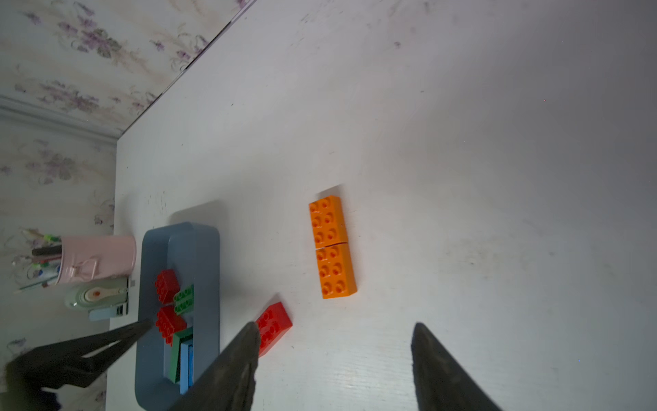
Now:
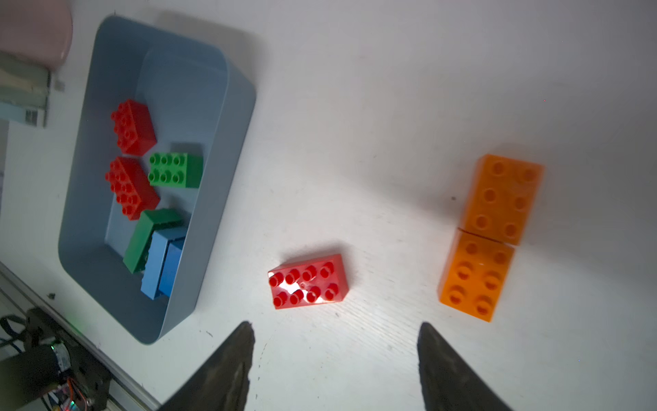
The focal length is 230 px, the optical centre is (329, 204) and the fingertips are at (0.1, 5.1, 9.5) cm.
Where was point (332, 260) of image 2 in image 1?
[270, 306]
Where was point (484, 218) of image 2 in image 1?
[317, 236]
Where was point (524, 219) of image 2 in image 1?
[337, 225]
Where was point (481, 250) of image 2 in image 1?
[324, 255]
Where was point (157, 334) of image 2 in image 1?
out of view
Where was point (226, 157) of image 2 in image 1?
[208, 275]
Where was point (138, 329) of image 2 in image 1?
out of view
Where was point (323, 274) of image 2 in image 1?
[269, 317]
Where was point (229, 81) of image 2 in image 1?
[197, 234]
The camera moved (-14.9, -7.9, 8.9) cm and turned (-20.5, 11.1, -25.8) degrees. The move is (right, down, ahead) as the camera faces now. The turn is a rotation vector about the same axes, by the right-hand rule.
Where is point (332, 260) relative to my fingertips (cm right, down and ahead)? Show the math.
In image 1: (270, 306)
Lens distortion: small
With the camera's turn undone = (270, 306) rotated by (20.5, -11.1, 25.8) degrees = (204, 179)
Disparity in x = 204 − 332 = -128 px
Pixels from centre = 204 − 329 = -125 px
Depth = (focal length × move right − pixels from centre × move ahead) / disparity = (230 × (-14.9) − (-125) × 8.9) / (-128) = (-3427 − (-1112.5)) / (-128) = -2314.5 / (-128) = 18.1 cm
Right of the camera ≈ 0.2 cm
Down from the camera ≈ 4.1 cm
From the fingertips = (right, down, depth) − fingertips = (0.2, 4.1, 18.1) − (0.1, 5.1, 9.5) = (0.1, -1.0, 8.6) cm
Would the fingertips close on that exact spot? no
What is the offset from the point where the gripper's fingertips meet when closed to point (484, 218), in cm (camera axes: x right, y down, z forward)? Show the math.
In image 1: (317, 236)
Lens distortion: small
With the camera's turn undone = (317, 236) rotated by (20.5, -11.1, 25.8) degrees = (277, 136)
Disparity in x = 277 − 484 = -207 px
Pixels from centre = 277 − 329 = -52 px
Depth = (focal length × move right − pixels from centre × move ahead) / disparity = (230 × (-14.9) − (-52) × 8.9) / (-207) = (-3427 − (-462.8)) / (-207) = -2964.2 / (-207) = 14.3 cm
Right of the camera = (x − centre x) × depth / focal length = (484 − 329) × 14.3 / 230 = 9.6 cm
Down from the camera = (y − centre y) × depth / focal length = (218 − 204) × 14.3 / 230 = 0.9 cm
From the fingertips = (right, down, depth) − fingertips = (9.6, 0.9, 14.3) − (0.1, 5.1, 9.5) = (9.5, -4.2, 4.8) cm
Would the fingertips close on that exact spot? no
